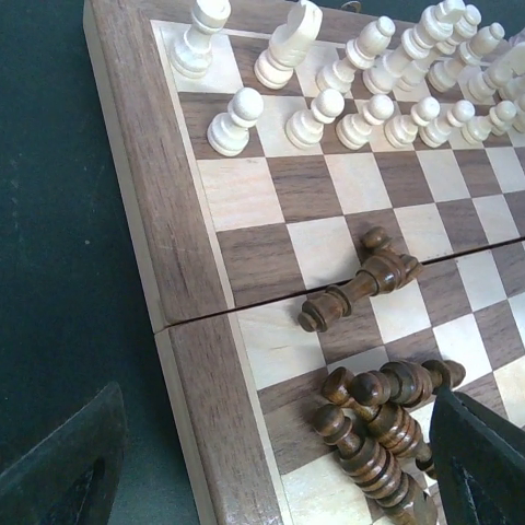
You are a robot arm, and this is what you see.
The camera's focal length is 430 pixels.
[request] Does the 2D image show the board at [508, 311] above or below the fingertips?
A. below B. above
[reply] B
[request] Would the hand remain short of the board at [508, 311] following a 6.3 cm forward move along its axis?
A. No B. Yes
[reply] B
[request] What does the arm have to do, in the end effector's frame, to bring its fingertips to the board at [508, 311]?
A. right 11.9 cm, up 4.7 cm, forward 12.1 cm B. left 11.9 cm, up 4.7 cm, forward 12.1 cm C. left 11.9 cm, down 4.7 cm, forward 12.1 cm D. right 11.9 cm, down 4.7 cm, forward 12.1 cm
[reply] D
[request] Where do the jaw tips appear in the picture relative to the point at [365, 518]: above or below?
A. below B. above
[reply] B
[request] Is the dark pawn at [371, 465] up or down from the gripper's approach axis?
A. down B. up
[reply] A
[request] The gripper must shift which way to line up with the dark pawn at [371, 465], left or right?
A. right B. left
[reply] A
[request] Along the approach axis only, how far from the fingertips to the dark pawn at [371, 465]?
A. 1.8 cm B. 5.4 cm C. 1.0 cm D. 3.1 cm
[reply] D
